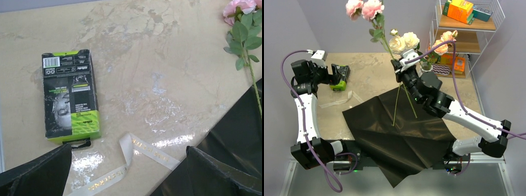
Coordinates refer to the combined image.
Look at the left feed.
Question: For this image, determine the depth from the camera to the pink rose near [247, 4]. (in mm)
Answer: About 482 mm.

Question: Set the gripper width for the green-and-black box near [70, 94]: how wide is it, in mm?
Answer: About 100 mm.

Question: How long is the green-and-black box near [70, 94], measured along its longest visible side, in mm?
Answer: About 183 mm.

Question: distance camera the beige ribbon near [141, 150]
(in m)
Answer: About 0.418 m.

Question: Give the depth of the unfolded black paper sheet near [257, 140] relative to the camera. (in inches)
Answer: About 17.6 in.

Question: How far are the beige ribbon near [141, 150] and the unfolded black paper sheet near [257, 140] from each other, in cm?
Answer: About 26.8 cm.

